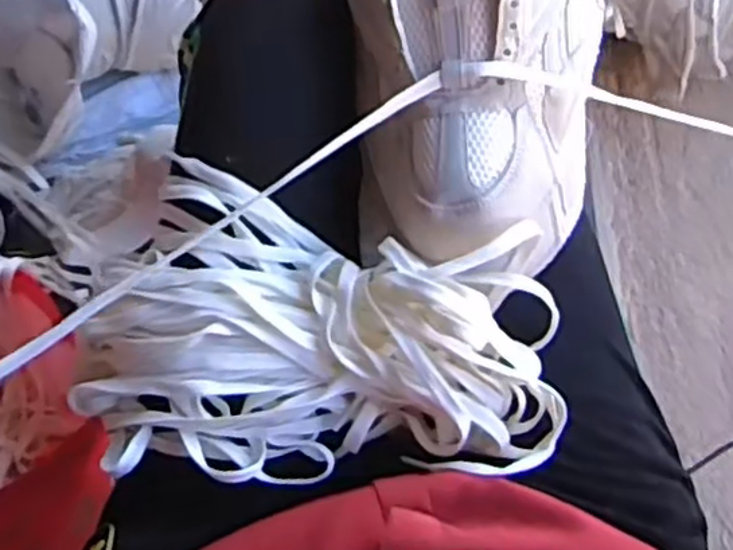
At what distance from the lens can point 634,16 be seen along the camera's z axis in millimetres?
846

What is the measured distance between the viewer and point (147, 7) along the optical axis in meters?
0.85

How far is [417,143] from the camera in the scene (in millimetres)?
447

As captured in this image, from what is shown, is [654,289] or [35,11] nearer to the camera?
[35,11]

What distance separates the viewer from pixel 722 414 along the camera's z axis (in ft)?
3.00

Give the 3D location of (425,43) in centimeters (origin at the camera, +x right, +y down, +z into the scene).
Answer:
(3.0, -11.8, 43.7)

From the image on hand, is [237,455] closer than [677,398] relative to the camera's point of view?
Yes

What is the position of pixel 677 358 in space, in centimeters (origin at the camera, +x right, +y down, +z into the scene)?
(33.9, 9.1, 93.2)

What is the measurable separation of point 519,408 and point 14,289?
18.09 inches

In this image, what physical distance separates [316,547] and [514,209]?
7.48 inches

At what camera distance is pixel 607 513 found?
439 millimetres

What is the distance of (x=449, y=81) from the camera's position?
43.5cm

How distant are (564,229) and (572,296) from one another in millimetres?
36

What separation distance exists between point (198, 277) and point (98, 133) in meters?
0.51

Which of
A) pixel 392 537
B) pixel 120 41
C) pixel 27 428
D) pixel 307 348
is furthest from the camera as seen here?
pixel 120 41

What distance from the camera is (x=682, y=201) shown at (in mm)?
945

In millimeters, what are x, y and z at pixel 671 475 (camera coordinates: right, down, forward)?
(170, 111, 474)

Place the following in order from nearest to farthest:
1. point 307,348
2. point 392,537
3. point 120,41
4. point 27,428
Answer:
point 392,537
point 307,348
point 27,428
point 120,41

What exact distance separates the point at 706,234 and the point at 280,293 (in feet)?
2.14

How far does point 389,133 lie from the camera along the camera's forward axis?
0.46 meters

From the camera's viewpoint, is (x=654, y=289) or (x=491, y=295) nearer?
(x=491, y=295)

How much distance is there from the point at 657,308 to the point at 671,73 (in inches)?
9.97

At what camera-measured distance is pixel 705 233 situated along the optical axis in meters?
0.94
